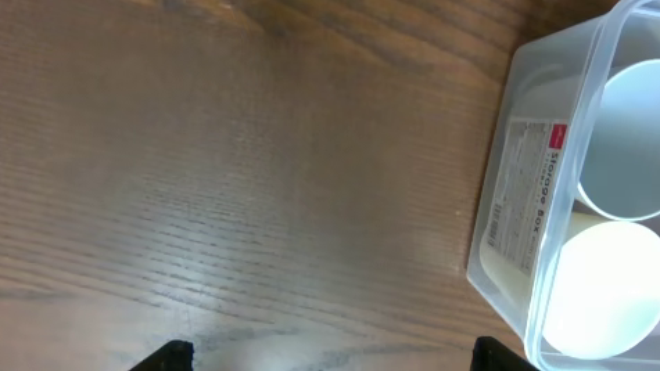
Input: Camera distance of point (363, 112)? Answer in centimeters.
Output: 28.3 cm
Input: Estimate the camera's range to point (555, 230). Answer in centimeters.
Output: 20.8 cm
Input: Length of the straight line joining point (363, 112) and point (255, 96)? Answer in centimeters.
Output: 6.7 cm
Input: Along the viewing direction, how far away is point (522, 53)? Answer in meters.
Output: 0.279 m
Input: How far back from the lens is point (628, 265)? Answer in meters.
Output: 0.227 m
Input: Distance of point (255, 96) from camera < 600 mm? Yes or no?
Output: Yes
